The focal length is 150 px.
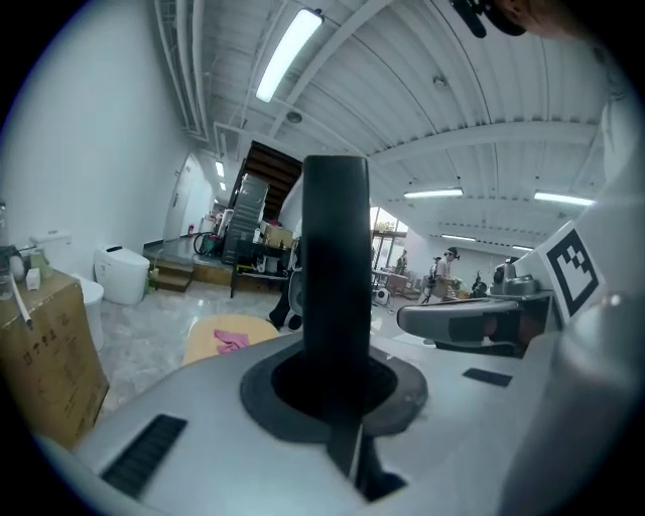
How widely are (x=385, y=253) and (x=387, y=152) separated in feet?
11.402

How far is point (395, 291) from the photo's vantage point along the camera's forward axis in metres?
4.785

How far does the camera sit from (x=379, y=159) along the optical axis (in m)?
2.213

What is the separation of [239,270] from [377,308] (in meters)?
2.845

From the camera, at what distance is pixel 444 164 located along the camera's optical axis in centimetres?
184.9

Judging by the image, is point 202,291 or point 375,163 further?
point 375,163

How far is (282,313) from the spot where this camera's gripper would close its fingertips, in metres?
1.685

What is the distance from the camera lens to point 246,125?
2.023 metres

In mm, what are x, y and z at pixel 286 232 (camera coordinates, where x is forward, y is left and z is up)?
(2669, 682, 400)

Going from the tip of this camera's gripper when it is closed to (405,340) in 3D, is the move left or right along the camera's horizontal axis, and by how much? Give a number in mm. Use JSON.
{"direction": "right", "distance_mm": 525}

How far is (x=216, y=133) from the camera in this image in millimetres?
1886

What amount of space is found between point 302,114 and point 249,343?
94.07 inches

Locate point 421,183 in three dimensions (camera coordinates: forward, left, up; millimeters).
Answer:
(2651, -1998, 1455)

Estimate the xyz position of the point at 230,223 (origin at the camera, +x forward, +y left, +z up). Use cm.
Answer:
(231.9, 160.6, 53.4)

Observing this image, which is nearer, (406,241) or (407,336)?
(407,336)

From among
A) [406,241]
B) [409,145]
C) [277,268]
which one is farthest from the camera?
[406,241]

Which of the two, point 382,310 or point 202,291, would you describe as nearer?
point 202,291

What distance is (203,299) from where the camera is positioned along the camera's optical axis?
5.215ft

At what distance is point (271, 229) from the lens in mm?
2547

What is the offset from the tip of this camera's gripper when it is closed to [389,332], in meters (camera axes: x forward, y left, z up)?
(2.021, -1.012, -1.171)

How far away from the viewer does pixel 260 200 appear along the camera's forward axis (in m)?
2.534

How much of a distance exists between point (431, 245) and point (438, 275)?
3.126 metres

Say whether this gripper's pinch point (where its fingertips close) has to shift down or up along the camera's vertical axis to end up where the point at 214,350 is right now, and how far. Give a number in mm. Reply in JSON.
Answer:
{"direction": "down", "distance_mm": 372}

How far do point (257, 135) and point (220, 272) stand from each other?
2358 mm

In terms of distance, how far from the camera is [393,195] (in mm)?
3600

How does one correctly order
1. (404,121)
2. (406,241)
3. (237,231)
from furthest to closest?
(406,241) > (237,231) > (404,121)

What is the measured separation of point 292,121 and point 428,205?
3.644m
